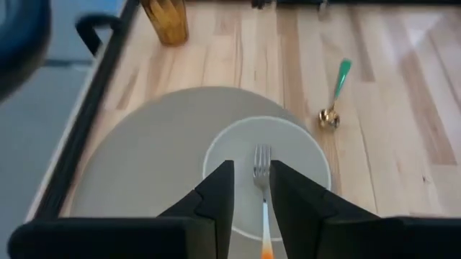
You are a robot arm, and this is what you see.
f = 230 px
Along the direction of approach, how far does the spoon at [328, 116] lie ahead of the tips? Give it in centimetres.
Something like 27.8 centimetres.
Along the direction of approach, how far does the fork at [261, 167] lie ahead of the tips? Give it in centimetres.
Something like 21.1 centimetres.
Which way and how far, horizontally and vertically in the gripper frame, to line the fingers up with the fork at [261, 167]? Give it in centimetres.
You'd move 3.3 centimetres to the right and 11.4 centimetres down.
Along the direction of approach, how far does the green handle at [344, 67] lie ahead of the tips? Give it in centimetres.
Something like 35.6 centimetres.
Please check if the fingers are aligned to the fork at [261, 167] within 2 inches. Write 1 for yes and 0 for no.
0
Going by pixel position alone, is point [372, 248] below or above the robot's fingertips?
Point [372, 248] appears below the robot's fingertips in the photo.
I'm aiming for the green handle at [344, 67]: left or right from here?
Right, I think.
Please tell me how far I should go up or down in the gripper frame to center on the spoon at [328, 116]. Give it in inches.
Move 2.1 inches down.
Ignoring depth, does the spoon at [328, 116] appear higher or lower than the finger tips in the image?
The spoon at [328, 116] is higher in the image.
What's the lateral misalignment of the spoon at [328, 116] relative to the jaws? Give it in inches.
Close to 5.9 inches to the right.
